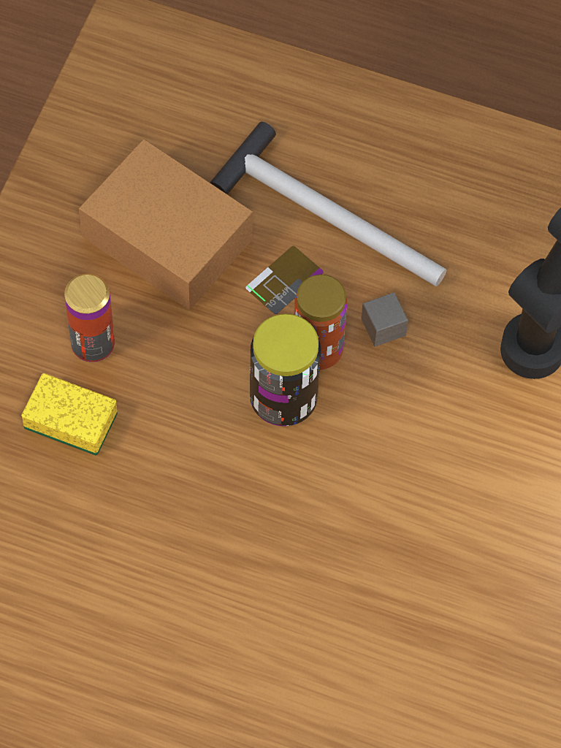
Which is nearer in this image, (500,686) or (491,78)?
(500,686)

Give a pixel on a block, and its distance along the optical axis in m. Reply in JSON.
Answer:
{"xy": [384, 319], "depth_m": 2.858}

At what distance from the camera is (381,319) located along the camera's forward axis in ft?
9.375

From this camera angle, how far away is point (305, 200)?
2954 millimetres

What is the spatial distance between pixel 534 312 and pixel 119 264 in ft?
1.751

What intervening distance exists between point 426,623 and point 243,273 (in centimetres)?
50.8

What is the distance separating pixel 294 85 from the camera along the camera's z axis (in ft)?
10.031

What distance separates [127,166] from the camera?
2917 millimetres

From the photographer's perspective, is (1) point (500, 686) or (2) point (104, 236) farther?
(2) point (104, 236)

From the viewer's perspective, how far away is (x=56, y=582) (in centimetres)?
274.2

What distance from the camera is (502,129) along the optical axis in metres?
3.033

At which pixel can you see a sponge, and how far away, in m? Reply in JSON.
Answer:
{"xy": [69, 414], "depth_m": 2.800}

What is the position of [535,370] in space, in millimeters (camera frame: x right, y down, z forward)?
(307, -4, 2848)

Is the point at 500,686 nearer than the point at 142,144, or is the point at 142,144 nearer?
the point at 500,686

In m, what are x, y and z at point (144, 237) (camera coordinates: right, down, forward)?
(-0.165, -0.166, 2.872)

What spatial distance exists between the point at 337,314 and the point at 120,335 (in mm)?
294

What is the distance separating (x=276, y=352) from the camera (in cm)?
271.8

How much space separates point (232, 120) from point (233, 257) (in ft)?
0.684

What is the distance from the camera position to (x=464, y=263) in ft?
9.655
